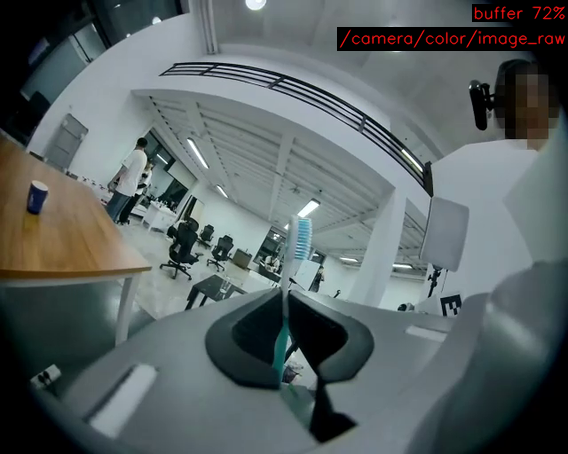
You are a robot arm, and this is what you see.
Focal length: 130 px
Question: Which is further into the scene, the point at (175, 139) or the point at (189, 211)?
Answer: The point at (189, 211), by depth.

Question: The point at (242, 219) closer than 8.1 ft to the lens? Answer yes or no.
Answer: No.

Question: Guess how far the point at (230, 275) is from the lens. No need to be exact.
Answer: About 14 ft.

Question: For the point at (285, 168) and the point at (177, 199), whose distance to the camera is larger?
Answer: I think the point at (177, 199).

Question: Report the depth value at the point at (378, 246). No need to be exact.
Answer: It's 4 ft away.

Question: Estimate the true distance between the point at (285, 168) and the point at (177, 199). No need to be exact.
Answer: Approximately 17 ft.

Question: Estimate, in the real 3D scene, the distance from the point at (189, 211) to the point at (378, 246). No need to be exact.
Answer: Roughly 23 ft.

